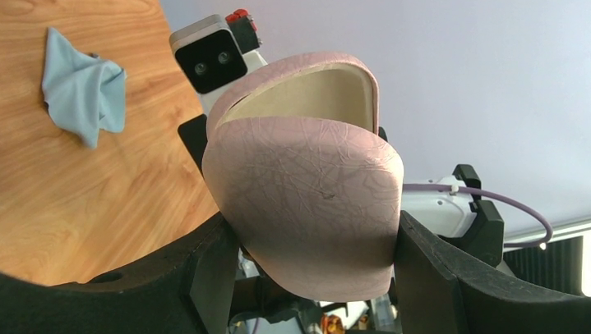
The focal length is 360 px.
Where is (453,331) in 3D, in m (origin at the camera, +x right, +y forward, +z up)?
(0.034, 0.074, -0.036)

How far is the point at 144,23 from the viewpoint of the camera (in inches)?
21.59

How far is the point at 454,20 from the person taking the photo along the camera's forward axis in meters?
0.644

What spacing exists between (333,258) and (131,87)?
44.2cm

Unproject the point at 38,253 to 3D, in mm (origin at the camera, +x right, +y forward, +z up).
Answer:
(-202, 290, -69)

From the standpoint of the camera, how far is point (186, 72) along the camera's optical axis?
24.8cm

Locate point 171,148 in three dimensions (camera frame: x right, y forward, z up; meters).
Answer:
(-0.181, 0.534, 0.026)

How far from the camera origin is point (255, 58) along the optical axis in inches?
10.58

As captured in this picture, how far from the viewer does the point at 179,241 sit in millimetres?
104

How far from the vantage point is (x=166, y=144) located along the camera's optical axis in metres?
0.523

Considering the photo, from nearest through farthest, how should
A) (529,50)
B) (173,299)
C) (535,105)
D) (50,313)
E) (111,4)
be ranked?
(50,313) < (173,299) < (111,4) < (529,50) < (535,105)

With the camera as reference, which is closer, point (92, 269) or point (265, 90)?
point (265, 90)

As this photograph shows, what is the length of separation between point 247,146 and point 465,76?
71.1cm

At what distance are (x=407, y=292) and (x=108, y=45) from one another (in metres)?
0.468

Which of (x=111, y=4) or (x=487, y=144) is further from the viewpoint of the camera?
(x=487, y=144)

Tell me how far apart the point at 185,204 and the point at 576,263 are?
4.210 metres

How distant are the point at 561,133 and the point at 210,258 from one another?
2.825 ft

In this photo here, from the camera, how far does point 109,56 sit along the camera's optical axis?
17.47 inches

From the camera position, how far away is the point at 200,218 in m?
0.563

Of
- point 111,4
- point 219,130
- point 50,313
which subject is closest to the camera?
point 50,313

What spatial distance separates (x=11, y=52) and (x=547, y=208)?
3.222 ft

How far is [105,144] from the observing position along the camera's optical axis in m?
0.397

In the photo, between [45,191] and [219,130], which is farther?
[45,191]
